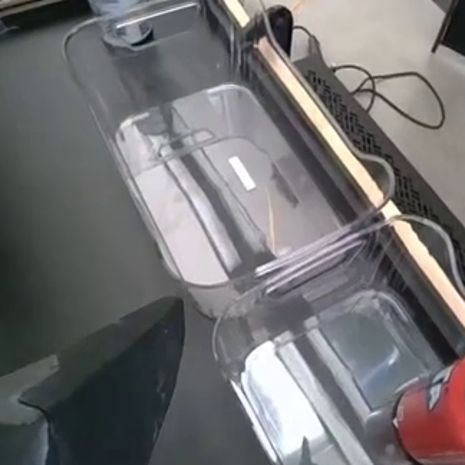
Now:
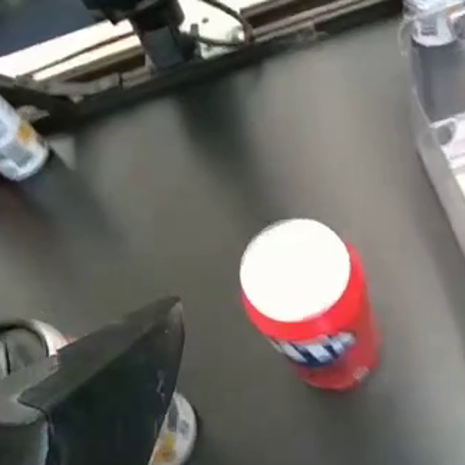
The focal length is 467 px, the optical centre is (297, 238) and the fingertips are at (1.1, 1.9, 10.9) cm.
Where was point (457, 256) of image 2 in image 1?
[150, 241]
